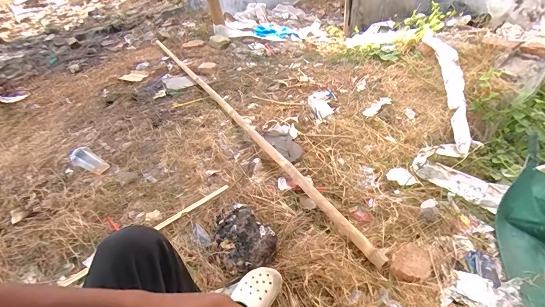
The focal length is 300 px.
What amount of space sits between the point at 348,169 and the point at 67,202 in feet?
3.546

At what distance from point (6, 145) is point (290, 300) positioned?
1.793 meters

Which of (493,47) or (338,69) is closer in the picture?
(493,47)

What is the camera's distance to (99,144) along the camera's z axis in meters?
1.432

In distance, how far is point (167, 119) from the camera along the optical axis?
1570 millimetres

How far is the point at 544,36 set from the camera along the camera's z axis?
1459 mm

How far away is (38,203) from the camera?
45.53 inches

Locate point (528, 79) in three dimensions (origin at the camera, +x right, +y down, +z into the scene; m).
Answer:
(1.048, -0.303, 1.246)

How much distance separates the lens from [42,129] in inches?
67.40

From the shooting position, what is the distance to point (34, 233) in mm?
1068

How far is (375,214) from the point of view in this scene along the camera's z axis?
1.026 meters

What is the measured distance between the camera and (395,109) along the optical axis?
1396mm

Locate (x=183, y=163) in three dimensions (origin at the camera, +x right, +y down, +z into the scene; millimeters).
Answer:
(-382, 42, 1311)

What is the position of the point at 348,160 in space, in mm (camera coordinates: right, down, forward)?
(311, 29, 1254)

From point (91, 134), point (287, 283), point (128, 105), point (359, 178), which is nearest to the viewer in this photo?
point (287, 283)

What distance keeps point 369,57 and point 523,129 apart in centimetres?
98.6

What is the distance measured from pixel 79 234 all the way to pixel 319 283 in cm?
82.7

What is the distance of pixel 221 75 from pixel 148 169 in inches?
36.03

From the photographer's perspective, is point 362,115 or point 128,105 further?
point 128,105

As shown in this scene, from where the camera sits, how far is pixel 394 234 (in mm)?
935

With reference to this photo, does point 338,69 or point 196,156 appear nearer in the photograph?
point 196,156

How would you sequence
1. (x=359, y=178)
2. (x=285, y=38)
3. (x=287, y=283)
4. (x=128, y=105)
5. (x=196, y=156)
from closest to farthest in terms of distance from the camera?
(x=287, y=283) < (x=359, y=178) < (x=196, y=156) < (x=128, y=105) < (x=285, y=38)

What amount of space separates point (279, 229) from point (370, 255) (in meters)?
0.290
